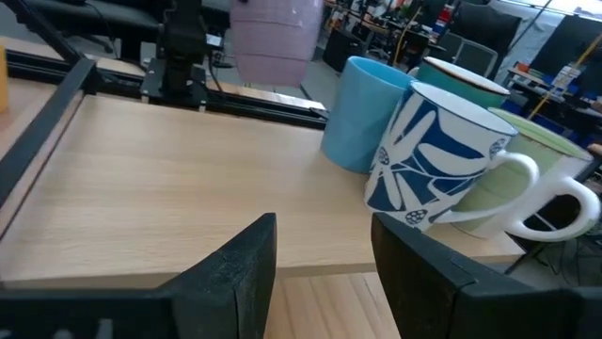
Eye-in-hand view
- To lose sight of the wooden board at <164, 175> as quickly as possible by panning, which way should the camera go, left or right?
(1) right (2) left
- 1
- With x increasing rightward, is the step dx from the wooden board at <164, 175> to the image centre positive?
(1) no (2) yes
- 2
